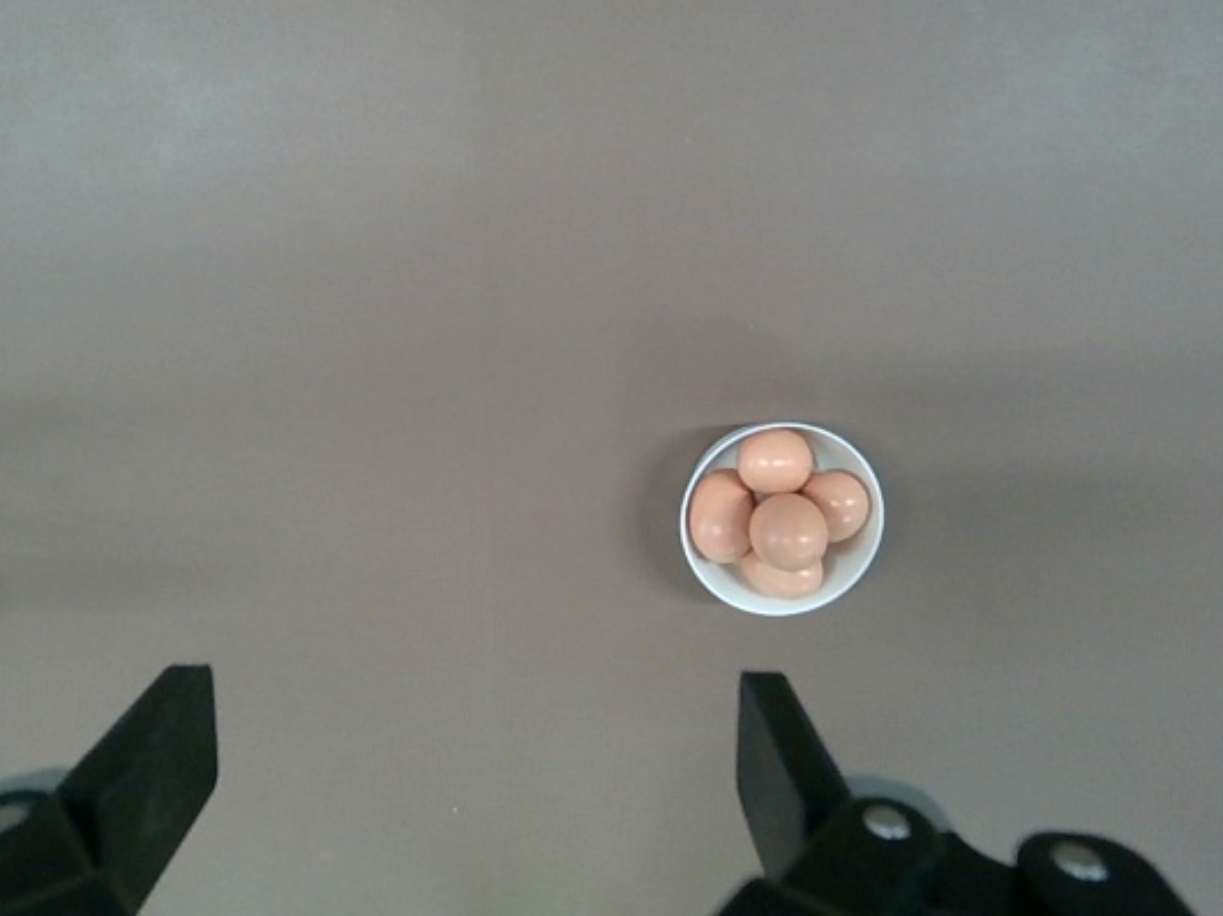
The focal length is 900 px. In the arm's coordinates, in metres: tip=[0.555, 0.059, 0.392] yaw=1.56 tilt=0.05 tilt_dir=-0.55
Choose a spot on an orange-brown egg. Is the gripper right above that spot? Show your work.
Orange-brown egg: pixel (785, 529)
Where the gripper would land: (536, 360)
Gap right in the picture ≈ 0.138 m
Gap up in the picture ≈ -0.085 m
Picture right, in the arm's axes = (cos(yaw), sin(yaw)) = (cos(1.56), sin(1.56)) = (0.011, 1.000)
Picture up, in the arm's axes = (-sin(yaw), cos(yaw)) = (-1.000, 0.011)
Move = gap right × picture right + gap up × picture up = 0.138 × (0.011, 1.000) + (-0.085) × (-1.000, 0.011) = (0.087, 0.137) m
Target = tip + move = (0.555, 0.059) + (0.087, 0.137) = (0.642, 0.196) m
Distance to move = √(0.087² + 0.137²) = 0.162 m
Lined up (within 0.02 m)? 0.162 ≥ 0.02, so no
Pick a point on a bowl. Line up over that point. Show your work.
Bowl: pixel (848, 559)
Where the gripper would land: (536, 360)
Gap right in the picture ≈ 0.184 m
Gap up in the picture ≈ -0.115 m
Picture right, in the arm's axes = (cos(yaw), sin(yaw)) = (cos(1.56), sin(1.56)) = (0.011, 1.000)
Picture up, in the arm's axes = (-sin(yaw), cos(yaw)) = (-1.000, 0.011)
Move = gap right × picture right + gap up × picture up = 0.184 × (0.011, 1.000) + (-0.115) × (-1.000, 0.011) = (0.117, 0.183) m
Target = tip + move = (0.555, 0.059) + (0.117, 0.183) = (0.672, 0.242) m
Distance to move = √(0.117² + 0.183²) = 0.217 m
Lined up before moving (within 0.02 m)? 0.217 ≥ 0.02, so no
